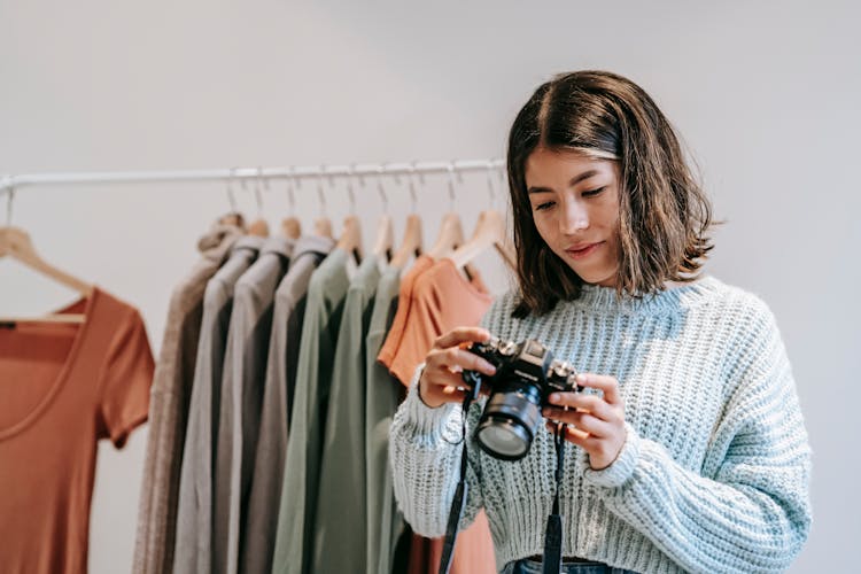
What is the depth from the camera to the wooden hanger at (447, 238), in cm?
147.0
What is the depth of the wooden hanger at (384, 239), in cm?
150.3
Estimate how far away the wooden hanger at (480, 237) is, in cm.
143.3
